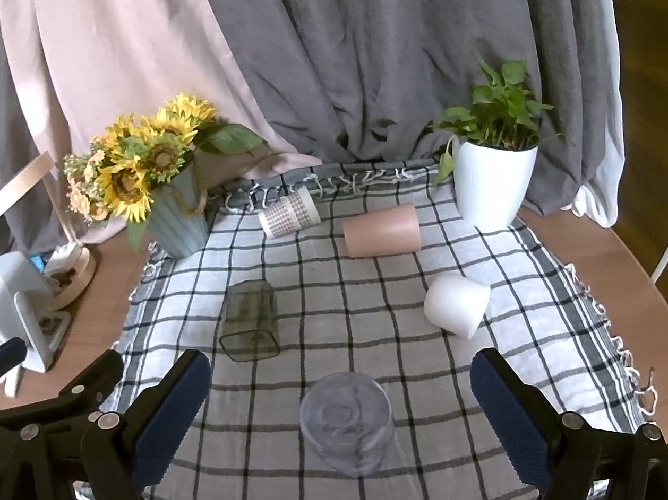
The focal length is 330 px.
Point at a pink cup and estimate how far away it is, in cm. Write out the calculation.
Location: (383, 231)
Opposite edges: (344, 239), (418, 226)
Apparent size = sqrt((418 - 344)^2 + (239 - 226)^2) = 75 px
Real size: about 10.6 cm
Depth = focal length * real size / apparent size = 330 * 10.6 / 75 = 46.6 cm
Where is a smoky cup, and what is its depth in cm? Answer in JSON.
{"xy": [250, 322], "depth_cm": 35.6}
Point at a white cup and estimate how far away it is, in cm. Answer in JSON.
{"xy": [457, 306], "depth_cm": 34.4}
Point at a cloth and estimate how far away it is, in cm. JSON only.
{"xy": [442, 478], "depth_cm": 25.3}
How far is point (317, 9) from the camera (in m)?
0.408
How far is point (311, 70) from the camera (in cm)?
48.2
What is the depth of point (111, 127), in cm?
39.9
